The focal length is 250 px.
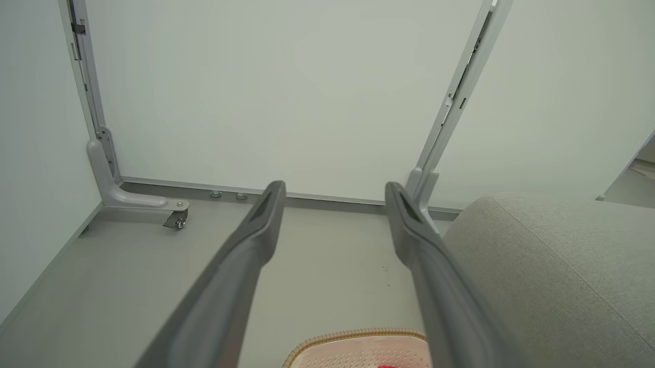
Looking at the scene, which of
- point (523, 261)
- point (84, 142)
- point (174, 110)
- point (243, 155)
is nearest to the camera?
point (523, 261)

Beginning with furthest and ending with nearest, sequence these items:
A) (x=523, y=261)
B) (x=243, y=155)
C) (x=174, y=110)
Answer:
(x=243, y=155) → (x=174, y=110) → (x=523, y=261)

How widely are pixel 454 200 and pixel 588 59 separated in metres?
0.62

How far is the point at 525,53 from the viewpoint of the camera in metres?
0.73

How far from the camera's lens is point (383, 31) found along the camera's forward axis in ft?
2.13

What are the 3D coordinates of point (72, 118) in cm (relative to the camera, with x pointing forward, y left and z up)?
(50.7, 54.7, 12.0)

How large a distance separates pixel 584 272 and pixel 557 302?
0.228ft

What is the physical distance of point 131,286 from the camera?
1.838ft

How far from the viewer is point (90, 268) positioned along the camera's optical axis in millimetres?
570

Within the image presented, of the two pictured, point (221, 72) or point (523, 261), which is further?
point (221, 72)

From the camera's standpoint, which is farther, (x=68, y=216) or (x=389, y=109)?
(x=389, y=109)

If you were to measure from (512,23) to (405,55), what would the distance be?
0.32 m

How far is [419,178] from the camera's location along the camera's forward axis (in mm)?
900

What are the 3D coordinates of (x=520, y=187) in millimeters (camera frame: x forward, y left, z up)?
(1005, -774, -51)

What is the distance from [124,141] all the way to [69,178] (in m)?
0.21

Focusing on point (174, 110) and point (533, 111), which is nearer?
point (174, 110)

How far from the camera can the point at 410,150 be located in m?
0.85

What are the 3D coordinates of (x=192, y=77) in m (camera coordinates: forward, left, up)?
(0.637, 0.352, 0.252)

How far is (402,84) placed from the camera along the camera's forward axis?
0.73 meters

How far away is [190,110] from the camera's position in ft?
2.23

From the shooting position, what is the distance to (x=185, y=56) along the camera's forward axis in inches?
24.05

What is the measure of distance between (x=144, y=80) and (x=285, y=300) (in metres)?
0.66

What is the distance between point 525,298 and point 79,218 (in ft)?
3.14
